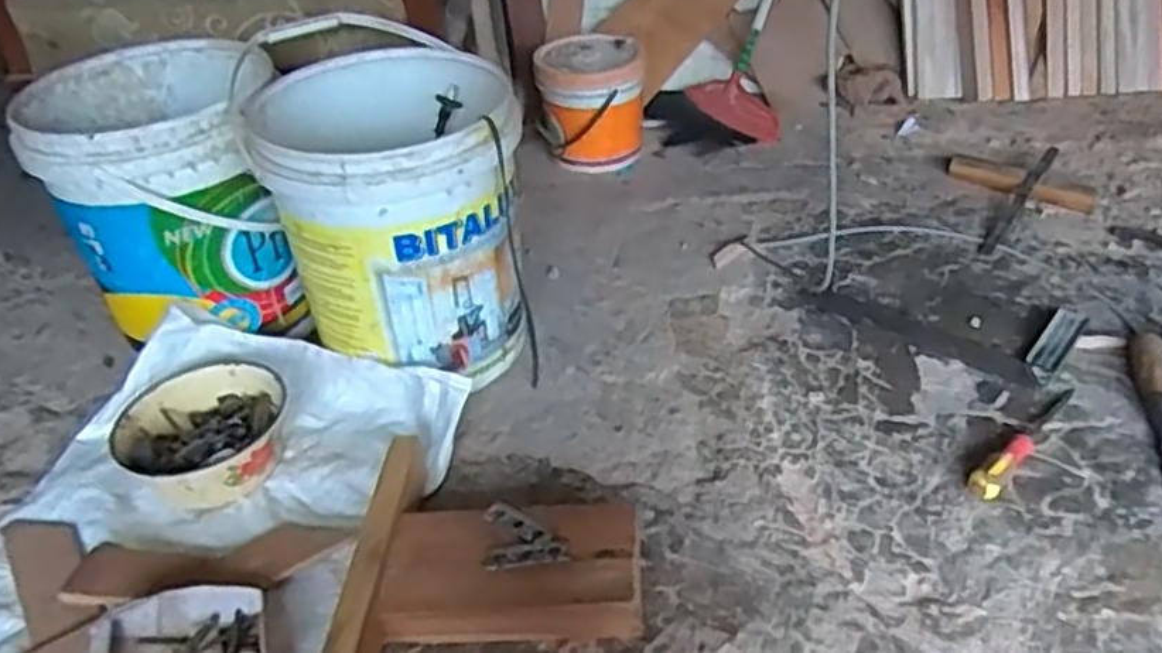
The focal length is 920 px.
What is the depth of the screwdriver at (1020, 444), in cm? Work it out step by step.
Edges: (1069, 388), (984, 500)
Real span parallel to the image plane ≈ 16.2 cm
Apparent span = √((1069 − 984)² + (500 − 388)²) = 141 px
Depth = focal length × real span ÷ apparent span = 920 × 16.2 ÷ 141 = 105.7 cm
